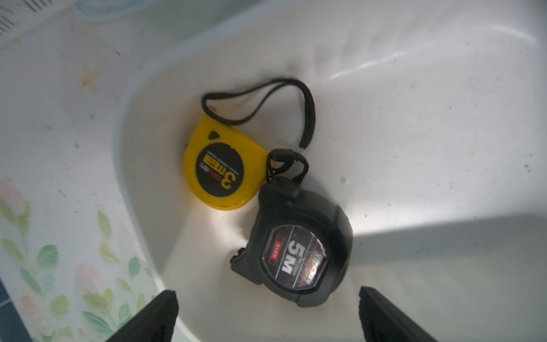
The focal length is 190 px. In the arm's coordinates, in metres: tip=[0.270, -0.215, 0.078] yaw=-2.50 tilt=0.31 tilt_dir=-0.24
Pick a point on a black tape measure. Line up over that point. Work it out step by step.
Black tape measure: at (299, 252)
Going straight down, the gripper lands at: (274, 262)
Error right in the image ≈ 0.014 m
Error up in the image ≈ 0.009 m
Image right, in the arm's axes = (cos(yaw), sin(yaw)) = (cos(-2.50), sin(-2.50)) = (-0.801, -0.598)
Image up, in the arm's axes = (-sin(yaw), cos(yaw)) = (0.598, -0.801)
Move = error right * image right + error up * image up = 0.014 * (-0.801, -0.598) + 0.009 * (0.598, -0.801) = (-0.006, -0.016) m
Goal = tip + move = (0.270, -0.215) + (-0.006, -0.016) = (0.264, -0.231) m
Distance to move = sqrt((-0.006)^2 + (-0.016)^2) = 0.017 m
Lined up before the move (within 0.02 m)? 0.017 < 0.02, so yes
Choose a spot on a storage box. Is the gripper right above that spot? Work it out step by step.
Storage box: at (414, 103)
Going straight down, the gripper lands at: (274, 262)
Error right in the image ≈ 0.081 m
Error up in the image ≈ 0.089 m
Image right, in the arm's axes = (cos(yaw), sin(yaw)) = (cos(-2.50), sin(-2.50)) = (-0.801, -0.598)
Image up, in the arm's axes = (-sin(yaw), cos(yaw)) = (0.598, -0.801)
Move = error right * image right + error up * image up = 0.081 * (-0.801, -0.598) + 0.089 * (0.598, -0.801) = (-0.012, -0.120) m
Goal = tip + move = (0.270, -0.215) + (-0.012, -0.120) = (0.258, -0.335) m
Distance to move = sqrt((-0.012)^2 + (-0.120)^2) = 0.121 m
Lined up (within 0.02 m)? 0.121 >= 0.02, so no
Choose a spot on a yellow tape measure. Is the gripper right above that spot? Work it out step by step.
Yellow tape measure: at (219, 171)
Going straight down, the gripper lands at: (274, 262)
Error right in the image ≈ -0.041 m
Error up in the image ≈ 0.049 m
Image right, in the arm's axes = (cos(yaw), sin(yaw)) = (cos(-2.50), sin(-2.50)) = (-0.801, -0.598)
Image up, in the arm's axes = (-sin(yaw), cos(yaw)) = (0.598, -0.801)
Move = error right * image right + error up * image up = -0.041 * (-0.801, -0.598) + 0.049 * (0.598, -0.801) = (0.062, -0.015) m
Goal = tip + move = (0.270, -0.215) + (0.062, -0.015) = (0.332, -0.230) m
Distance to move = sqrt(0.062^2 + (-0.015)^2) = 0.064 m
Lined up (within 0.02 m)? 0.064 >= 0.02, so no
